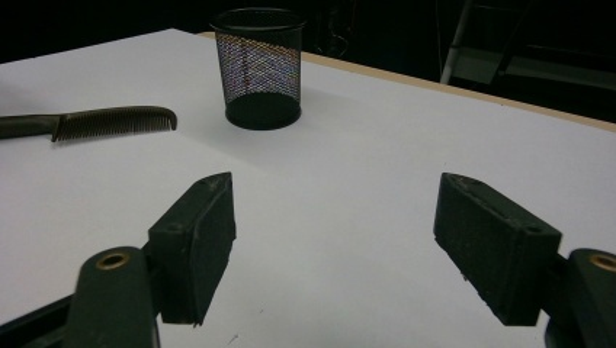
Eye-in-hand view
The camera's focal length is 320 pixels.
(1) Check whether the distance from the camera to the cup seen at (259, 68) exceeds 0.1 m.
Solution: yes
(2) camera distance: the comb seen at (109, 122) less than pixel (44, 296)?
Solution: no
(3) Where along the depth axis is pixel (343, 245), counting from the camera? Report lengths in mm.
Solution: Estimated at 205 mm.
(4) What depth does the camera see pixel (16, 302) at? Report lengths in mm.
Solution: It's roughly 168 mm from the lens.
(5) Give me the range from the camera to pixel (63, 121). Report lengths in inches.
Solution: That's 11.9 in.
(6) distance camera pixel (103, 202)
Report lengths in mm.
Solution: I'd say 230 mm.
